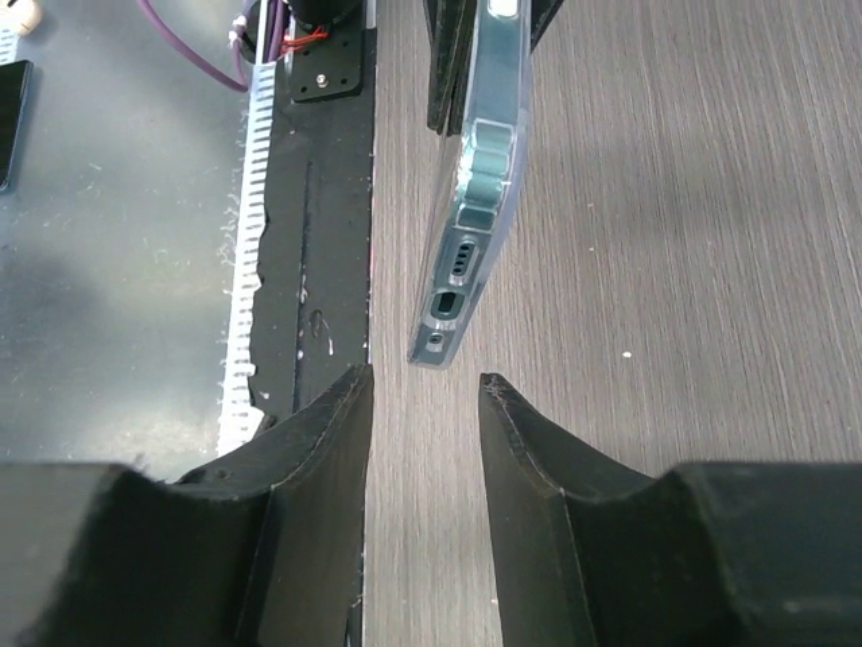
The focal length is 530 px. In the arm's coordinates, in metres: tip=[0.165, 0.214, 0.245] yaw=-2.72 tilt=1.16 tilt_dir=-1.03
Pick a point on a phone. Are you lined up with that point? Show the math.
Phone: pixel (482, 158)
Spot straight below the gripper: (511, 436)
Offset right in the image ≈ 0.027 m, ignoring height (the point only appears left of the landing spot because of the viewpoint)
Offset up in the image ≈ 0.029 m
Image right, in the arm's axes = (cos(yaw), sin(yaw)) = (cos(-2.72), sin(-2.72)) = (-0.912, -0.409)
Image up, in the arm's axes = (-sin(yaw), cos(yaw)) = (0.409, -0.912)
Move = offset right · image right + offset up · image up = 0.027 · (-0.912, -0.409) + 0.029 · (0.409, -0.912) = (-0.013, -0.037) m
New position = tip + move = (0.165, 0.214) + (-0.013, -0.037) = (0.152, 0.177) m
Distance to move = √((-0.013)² + (-0.037)²) = 0.039 m
Lined up (within 0.02 m)? 0.039 ≥ 0.02, so no
